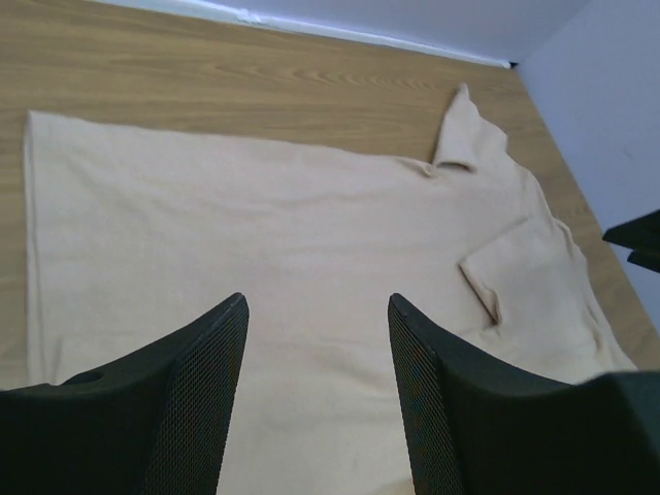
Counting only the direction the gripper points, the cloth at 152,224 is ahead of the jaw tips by 141 millimetres.
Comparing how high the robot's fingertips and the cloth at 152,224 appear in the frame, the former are lower.
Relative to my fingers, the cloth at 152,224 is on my left.
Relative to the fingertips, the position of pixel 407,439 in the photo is lower.
